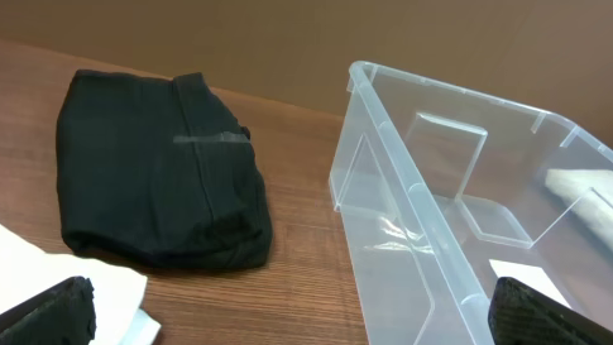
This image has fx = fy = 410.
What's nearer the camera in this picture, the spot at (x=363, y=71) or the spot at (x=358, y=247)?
The spot at (x=358, y=247).
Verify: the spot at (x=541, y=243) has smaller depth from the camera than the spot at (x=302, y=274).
Nope.
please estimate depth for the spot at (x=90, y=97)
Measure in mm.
395 mm.
